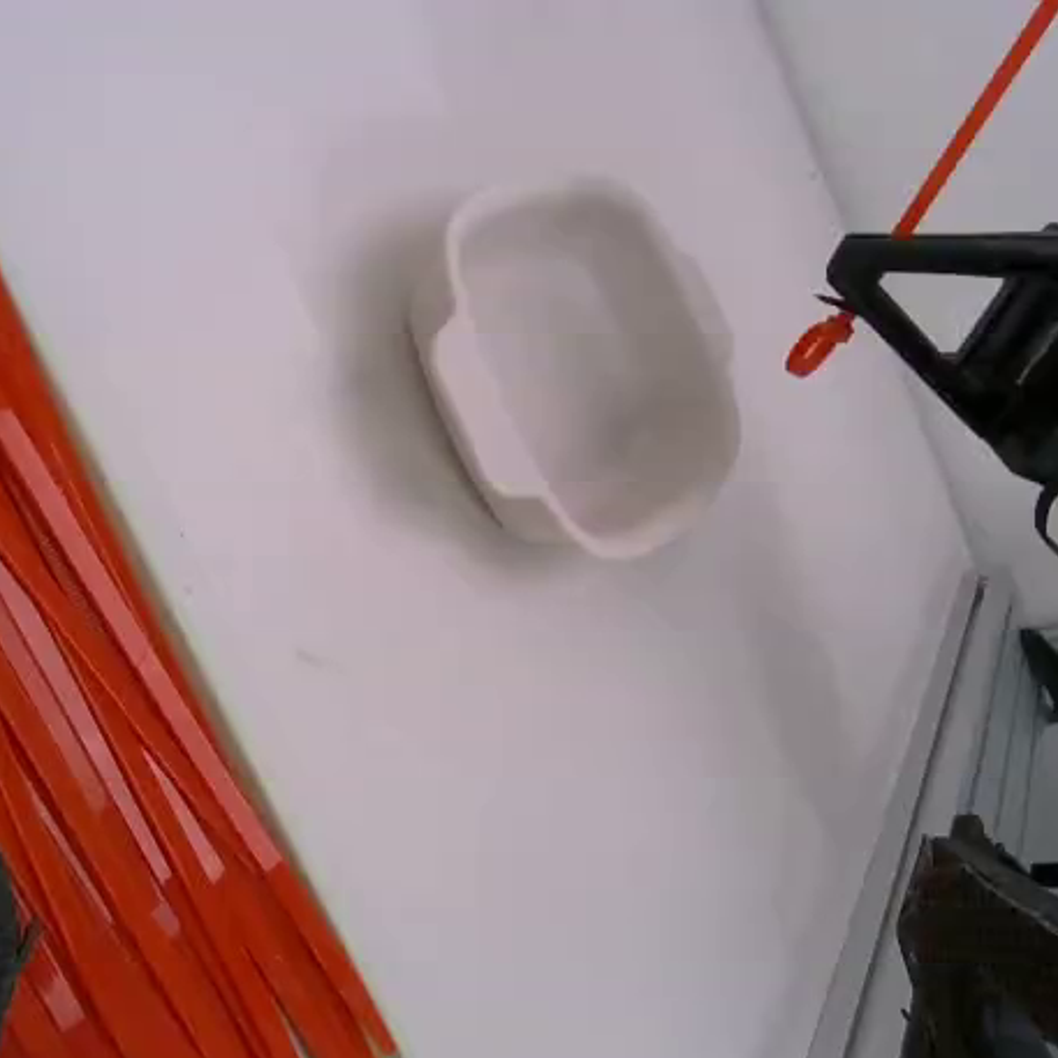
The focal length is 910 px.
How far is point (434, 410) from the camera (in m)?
0.332
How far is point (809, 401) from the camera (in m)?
0.654
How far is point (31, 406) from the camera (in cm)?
20.4
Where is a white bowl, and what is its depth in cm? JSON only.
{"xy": [572, 336], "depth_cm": 41.5}
